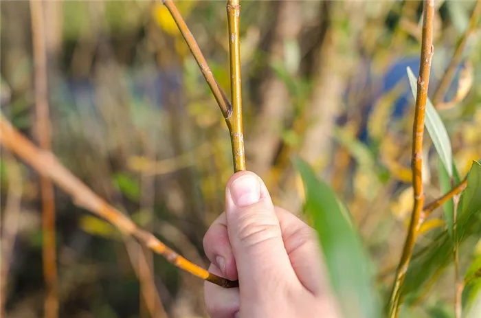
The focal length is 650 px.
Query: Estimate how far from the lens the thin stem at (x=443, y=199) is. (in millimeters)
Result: Maybe 295mm.
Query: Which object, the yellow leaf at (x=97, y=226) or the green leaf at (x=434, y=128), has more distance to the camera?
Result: Looks like the yellow leaf.
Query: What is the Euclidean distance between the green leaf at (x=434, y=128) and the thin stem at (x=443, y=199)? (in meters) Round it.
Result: roughly 0.04m
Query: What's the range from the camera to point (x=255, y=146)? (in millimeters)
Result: Maybe 705mm.
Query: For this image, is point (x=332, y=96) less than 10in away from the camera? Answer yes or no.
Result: no
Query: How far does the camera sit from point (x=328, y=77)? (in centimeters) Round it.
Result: Approximately 65cm.
